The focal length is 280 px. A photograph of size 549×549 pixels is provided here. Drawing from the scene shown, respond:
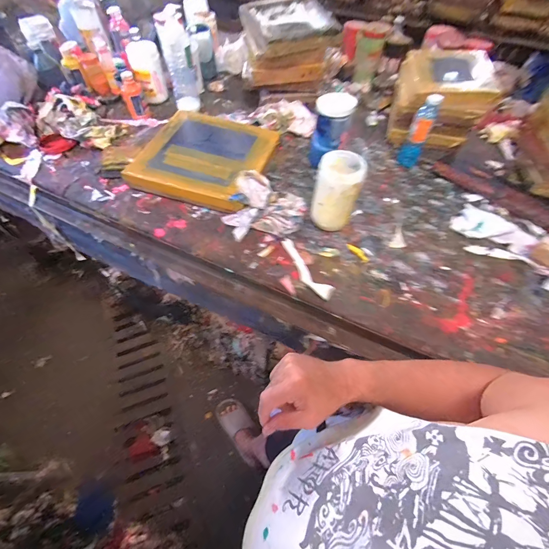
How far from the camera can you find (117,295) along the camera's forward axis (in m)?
1.618

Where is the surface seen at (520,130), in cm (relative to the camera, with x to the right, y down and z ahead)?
(78.6, -46.1, 89.4)

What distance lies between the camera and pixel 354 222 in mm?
721

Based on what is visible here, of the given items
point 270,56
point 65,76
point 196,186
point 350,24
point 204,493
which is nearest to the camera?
point 196,186

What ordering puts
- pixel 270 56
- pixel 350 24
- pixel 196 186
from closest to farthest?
pixel 196 186 → pixel 270 56 → pixel 350 24

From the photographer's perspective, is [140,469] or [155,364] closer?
[140,469]

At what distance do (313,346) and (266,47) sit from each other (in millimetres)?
878

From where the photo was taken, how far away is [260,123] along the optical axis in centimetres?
91.3

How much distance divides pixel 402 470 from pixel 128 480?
1.455 metres

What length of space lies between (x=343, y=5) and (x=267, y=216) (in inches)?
66.21

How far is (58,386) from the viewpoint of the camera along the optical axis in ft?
4.632

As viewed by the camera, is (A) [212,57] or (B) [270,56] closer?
(B) [270,56]

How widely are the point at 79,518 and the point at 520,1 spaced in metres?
3.108

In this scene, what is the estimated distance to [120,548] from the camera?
106.7 centimetres

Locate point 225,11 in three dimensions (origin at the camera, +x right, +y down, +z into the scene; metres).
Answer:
(-0.292, -1.579, 1.680)

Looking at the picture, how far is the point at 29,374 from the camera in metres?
1.475

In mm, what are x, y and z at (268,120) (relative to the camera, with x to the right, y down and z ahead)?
(-18, -488, 888)

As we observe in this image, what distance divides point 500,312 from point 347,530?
1.813 ft

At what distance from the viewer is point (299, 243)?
2.209 feet

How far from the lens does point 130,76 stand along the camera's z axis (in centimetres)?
87.2

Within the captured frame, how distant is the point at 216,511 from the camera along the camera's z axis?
3.885 ft

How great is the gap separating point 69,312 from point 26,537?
43.09 inches

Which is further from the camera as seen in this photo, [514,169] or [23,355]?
[23,355]
